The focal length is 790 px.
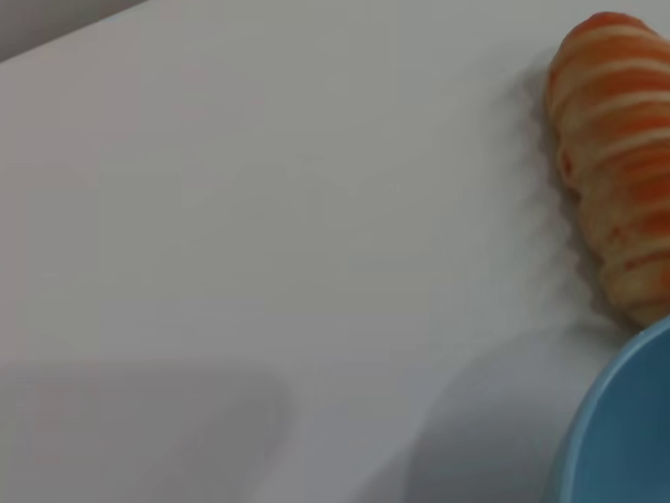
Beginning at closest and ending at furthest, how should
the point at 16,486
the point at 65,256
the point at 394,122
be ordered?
the point at 16,486 < the point at 65,256 < the point at 394,122

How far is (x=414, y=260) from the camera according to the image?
28.7cm

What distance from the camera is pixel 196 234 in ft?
0.913

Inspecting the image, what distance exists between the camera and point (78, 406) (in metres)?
0.240

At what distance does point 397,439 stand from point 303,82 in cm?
15.2

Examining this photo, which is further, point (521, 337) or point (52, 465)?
point (521, 337)

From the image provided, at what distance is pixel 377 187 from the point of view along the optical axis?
30.2cm

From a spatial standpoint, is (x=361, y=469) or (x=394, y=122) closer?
(x=361, y=469)

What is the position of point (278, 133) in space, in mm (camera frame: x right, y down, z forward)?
(-22, -46, 308)

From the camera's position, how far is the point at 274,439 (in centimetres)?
24.3

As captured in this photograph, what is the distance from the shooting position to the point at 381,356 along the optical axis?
0.264 m

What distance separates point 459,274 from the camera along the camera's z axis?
287mm

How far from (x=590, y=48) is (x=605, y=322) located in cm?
10.9

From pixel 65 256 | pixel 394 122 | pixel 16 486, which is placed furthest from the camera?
pixel 394 122

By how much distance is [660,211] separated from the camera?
27.0 cm

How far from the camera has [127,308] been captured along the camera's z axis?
259 millimetres

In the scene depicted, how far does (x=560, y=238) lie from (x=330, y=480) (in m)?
0.131

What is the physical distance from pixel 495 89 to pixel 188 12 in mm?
134

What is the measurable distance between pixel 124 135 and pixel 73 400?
104mm

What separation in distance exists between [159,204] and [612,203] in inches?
6.37

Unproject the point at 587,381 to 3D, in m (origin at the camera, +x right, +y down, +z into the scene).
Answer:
(0.087, 0.045, 0.273)

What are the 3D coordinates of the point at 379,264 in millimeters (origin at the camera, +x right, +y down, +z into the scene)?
(16, 5, 284)

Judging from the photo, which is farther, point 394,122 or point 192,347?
point 394,122
